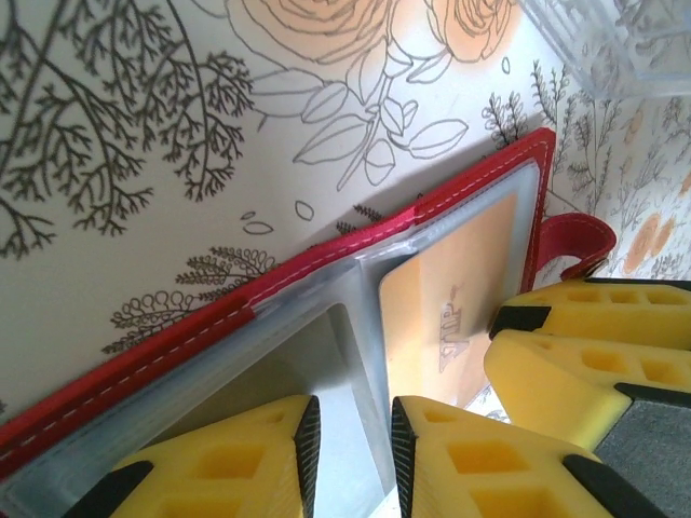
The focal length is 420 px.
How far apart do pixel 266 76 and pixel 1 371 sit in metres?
0.060

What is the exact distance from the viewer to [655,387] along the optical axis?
96mm

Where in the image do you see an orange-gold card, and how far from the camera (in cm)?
[452,292], 12.0 cm

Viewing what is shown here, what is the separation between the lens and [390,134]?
0.297 ft

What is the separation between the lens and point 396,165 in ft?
0.313

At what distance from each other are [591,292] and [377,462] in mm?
92

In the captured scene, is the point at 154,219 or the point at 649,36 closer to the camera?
the point at 154,219

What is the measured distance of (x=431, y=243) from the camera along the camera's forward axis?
0.104 m

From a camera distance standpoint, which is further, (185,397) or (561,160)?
(561,160)

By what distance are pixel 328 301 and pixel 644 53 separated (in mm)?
151

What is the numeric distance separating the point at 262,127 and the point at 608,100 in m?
0.135

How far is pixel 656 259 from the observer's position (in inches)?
11.32

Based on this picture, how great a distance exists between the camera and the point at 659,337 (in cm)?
12.8

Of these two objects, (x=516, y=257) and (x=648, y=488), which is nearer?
(x=648, y=488)

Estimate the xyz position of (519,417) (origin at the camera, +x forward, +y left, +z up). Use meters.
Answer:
(0.119, -0.048, -0.045)

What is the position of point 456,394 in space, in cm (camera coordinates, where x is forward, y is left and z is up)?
(15.4, -3.9, -4.9)

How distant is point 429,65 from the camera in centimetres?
8.9

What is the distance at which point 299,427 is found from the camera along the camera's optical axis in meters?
0.075

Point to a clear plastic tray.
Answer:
[615, 43]
